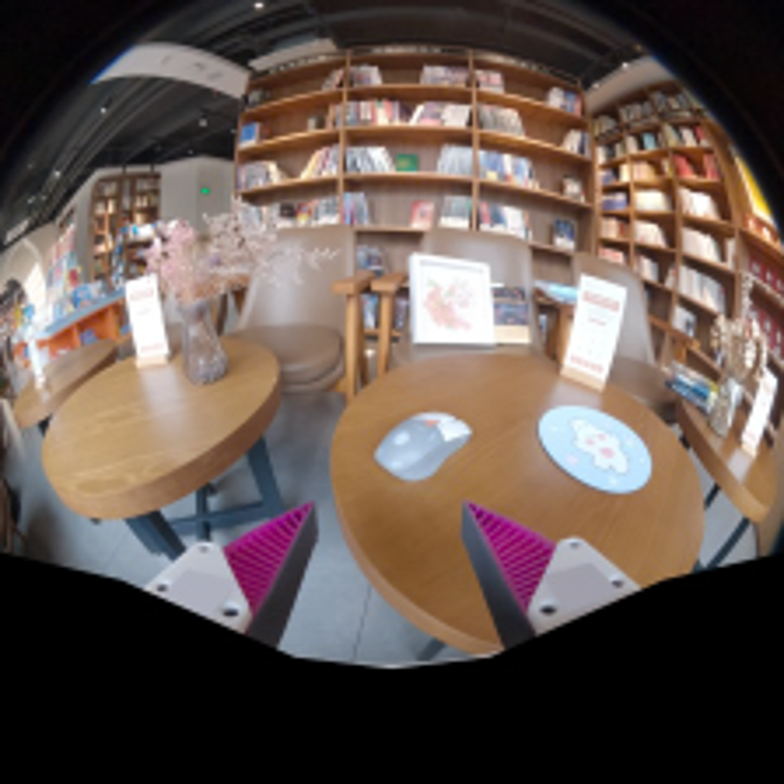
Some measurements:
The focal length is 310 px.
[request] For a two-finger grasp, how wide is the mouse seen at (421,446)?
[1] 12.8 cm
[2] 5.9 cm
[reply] [2] 5.9 cm
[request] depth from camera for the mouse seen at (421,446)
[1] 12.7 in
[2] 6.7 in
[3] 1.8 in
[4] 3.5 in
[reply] [1] 12.7 in
